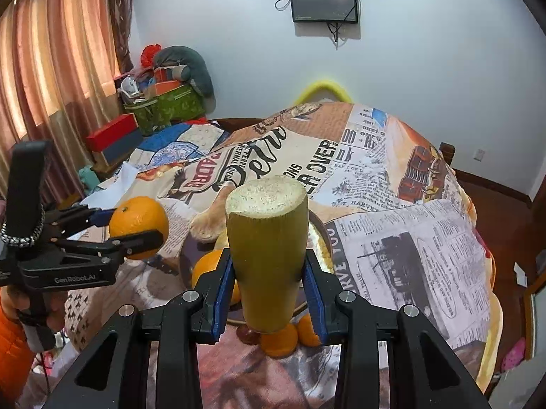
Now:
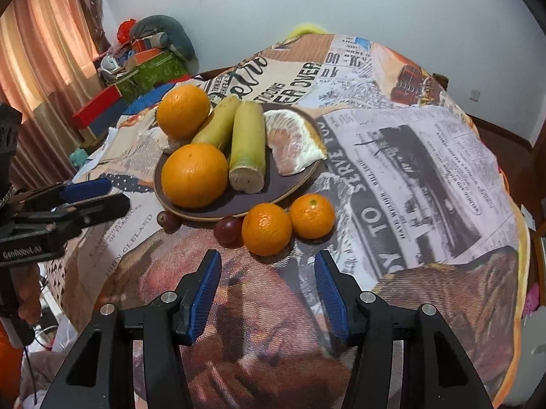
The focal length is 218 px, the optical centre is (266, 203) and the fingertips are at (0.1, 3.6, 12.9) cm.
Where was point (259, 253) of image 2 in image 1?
[272, 354]
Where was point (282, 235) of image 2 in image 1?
[290, 339]
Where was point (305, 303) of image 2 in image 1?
[301, 389]
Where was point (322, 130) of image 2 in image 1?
[331, 238]
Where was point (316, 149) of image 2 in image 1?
[325, 268]
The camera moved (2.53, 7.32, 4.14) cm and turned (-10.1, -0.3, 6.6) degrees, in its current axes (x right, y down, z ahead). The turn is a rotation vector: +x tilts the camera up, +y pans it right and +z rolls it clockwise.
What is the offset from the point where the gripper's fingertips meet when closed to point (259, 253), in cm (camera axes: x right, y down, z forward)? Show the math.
In image 1: (272, 354)
Lens distortion: too large to triangulate
Estimated depth ≈ 14.6 cm
Right of the camera = (x − centre x) × depth ÷ focal length = (259 − 266) × 14.6 ÷ 218 = -0.5 cm
Down from the camera = (y − centre y) × depth ÷ focal length = (253 − 203) × 14.6 ÷ 218 = 3.3 cm
Offset = (right, down, depth) − fingertips = (-0.5, 3.3, 14.6) − (0.1, 3.6, 12.9) = (-0.6, -0.3, 1.7) cm
If I closed now, would that point be between the fingertips? no
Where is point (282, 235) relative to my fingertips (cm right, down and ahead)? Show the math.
In image 1: (290, 339)
Lens distortion: too large to triangulate
Estimated depth ≈ 14.2 cm
Right of the camera = (x − centre x) × depth ÷ focal length = (282 − 266) × 14.2 ÷ 218 = 1.0 cm
Down from the camera = (y − centre y) × depth ÷ focal length = (235 − 203) × 14.2 ÷ 218 = 2.1 cm
Offset = (right, down, depth) − fingertips = (1.0, 2.1, 14.2) − (0.1, 3.6, 12.9) = (0.9, -1.5, 1.3) cm
If I closed now, would that point be between the fingertips? no
